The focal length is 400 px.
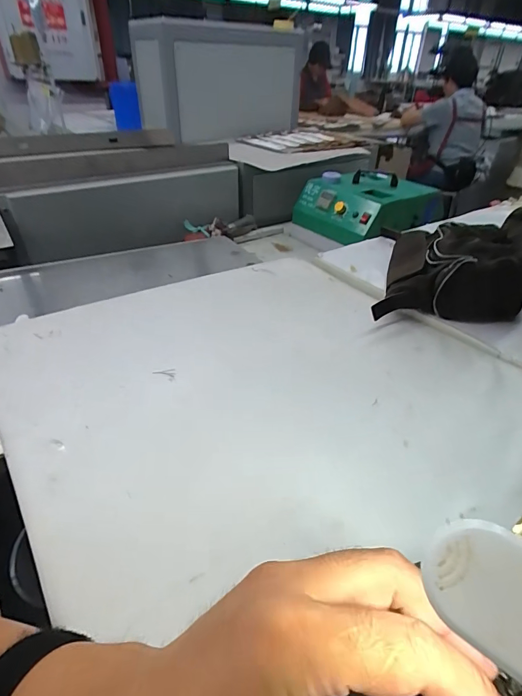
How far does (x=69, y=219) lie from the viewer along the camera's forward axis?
107.7 cm

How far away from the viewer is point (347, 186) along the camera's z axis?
3.989 ft

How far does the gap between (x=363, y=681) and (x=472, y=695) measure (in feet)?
0.131

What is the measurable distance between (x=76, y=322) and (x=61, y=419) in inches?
7.44

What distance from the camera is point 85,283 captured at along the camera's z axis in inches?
30.34

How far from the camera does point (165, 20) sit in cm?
147.3

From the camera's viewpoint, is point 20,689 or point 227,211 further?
point 227,211

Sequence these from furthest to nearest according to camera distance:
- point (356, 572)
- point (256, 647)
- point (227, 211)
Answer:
point (227, 211) > point (356, 572) > point (256, 647)

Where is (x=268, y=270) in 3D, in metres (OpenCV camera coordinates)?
(0.015, -0.149, 0.763)

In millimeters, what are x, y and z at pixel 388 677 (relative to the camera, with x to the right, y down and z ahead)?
(40, 102, 123)

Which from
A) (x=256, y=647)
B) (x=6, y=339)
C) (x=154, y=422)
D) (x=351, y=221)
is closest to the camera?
(x=256, y=647)

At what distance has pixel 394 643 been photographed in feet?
0.417

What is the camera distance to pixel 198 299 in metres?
0.653

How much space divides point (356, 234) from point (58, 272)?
2.607ft

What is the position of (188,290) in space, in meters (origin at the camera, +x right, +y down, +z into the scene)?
(-0.123, -0.098, 0.674)

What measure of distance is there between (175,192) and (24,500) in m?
1.083

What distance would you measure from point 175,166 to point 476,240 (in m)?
0.889

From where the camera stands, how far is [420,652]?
0.127 m

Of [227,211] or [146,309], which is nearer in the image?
[146,309]

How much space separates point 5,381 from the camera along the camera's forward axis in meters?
0.491

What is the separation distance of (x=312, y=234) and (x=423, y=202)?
13.49 inches

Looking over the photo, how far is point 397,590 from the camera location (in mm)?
150

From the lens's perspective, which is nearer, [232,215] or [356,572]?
[356,572]
